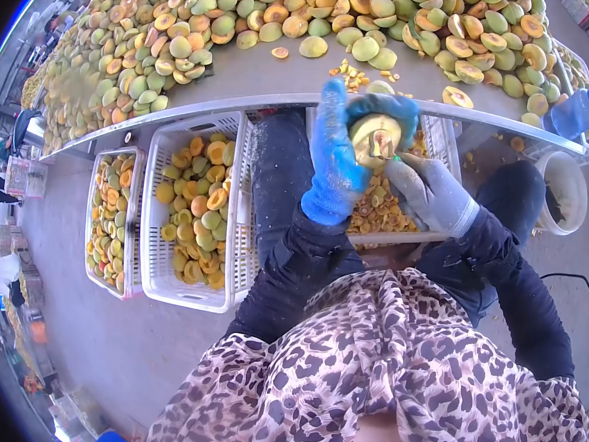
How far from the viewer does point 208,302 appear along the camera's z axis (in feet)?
1.913

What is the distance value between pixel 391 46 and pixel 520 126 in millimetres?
318

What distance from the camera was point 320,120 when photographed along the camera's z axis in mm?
204

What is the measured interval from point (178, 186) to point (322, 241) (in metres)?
0.605

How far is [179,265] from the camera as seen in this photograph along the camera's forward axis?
2.436 ft

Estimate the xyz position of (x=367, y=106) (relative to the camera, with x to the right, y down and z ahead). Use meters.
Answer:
(0.068, -0.112, 0.211)

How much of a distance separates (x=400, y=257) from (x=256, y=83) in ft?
1.995

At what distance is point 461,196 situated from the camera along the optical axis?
208 mm

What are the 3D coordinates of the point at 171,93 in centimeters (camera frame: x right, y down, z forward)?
(-34.0, -32.7, 52.4)

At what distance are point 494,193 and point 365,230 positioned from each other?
37.1cm

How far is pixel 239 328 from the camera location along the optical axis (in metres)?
0.270

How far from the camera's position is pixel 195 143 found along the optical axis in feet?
2.404

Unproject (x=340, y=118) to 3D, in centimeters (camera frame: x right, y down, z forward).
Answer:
(3.8, -9.0, 20.0)

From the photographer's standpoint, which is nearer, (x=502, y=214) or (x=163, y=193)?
(x=502, y=214)

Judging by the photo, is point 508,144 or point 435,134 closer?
point 435,134

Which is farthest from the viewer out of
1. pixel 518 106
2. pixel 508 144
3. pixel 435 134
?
pixel 508 144

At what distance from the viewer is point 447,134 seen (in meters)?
0.457

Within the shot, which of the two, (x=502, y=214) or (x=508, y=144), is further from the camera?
(x=508, y=144)

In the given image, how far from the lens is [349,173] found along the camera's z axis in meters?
0.226

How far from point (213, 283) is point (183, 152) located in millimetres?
428

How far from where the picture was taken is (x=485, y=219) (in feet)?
0.646

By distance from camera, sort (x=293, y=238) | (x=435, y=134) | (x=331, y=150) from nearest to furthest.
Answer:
(x=331, y=150)
(x=293, y=238)
(x=435, y=134)

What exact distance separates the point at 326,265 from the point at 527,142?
93.6cm
